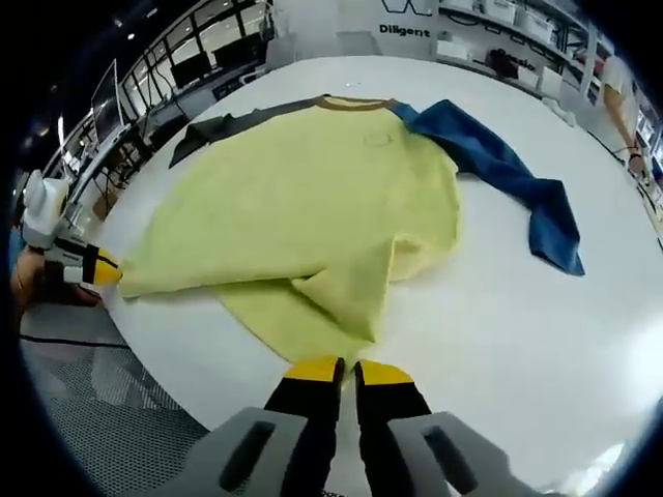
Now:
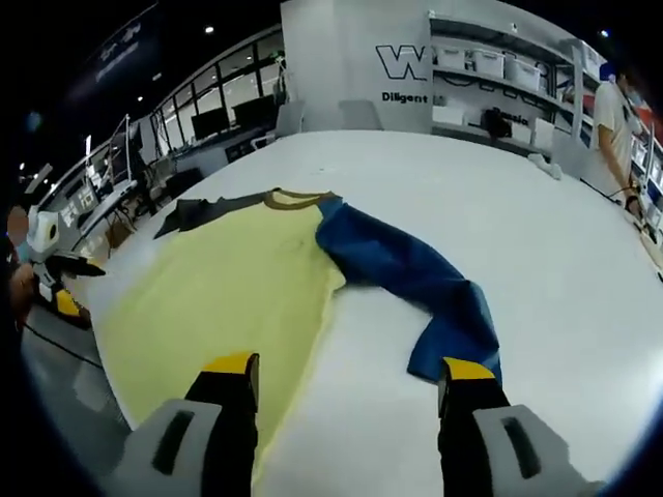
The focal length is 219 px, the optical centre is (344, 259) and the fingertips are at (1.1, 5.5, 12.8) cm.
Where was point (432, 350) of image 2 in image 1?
[546, 236]
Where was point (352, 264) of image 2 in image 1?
[465, 154]
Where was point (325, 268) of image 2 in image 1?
[439, 156]
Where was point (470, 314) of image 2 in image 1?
[562, 209]
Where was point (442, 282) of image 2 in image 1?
[535, 180]
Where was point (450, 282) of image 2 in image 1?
[542, 180]
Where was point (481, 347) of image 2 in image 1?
[569, 238]
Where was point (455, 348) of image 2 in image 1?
[557, 236]
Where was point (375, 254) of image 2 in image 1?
[478, 149]
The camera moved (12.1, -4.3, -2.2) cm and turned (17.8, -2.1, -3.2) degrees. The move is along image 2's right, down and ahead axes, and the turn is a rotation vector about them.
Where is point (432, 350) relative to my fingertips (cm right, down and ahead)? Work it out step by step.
Same point in image 1: (546, 236)
Lens distortion: too large to triangulate
Estimated depth ≈ 15.5 cm
Right of the camera ≈ 7.1 cm
Down from the camera ≈ 7.3 cm
Offset = (right, down, depth) − fingertips = (7.1, 7.3, 15.5) − (1.1, 5.5, 12.8) = (6.0, 1.8, 2.7) cm
Between the fingers? no
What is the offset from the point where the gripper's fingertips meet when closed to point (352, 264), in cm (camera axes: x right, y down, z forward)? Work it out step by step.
Same point in image 1: (465, 154)
Lens distortion: too large to triangulate
Estimated depth ≈ 21.2 cm
Right of the camera = (x − centre x) × depth / focal length = (352 − 344) × 21.2 / 219 = 0.8 cm
Down from the camera = (y − centre y) × depth / focal length = (264 − 259) × 21.2 / 219 = 0.5 cm
Offset = (right, down, depth) − fingertips = (0.8, 0.5, 21.2) − (1.1, 5.5, 12.8) = (-0.3, -5.0, 8.4) cm
Between the fingers? no
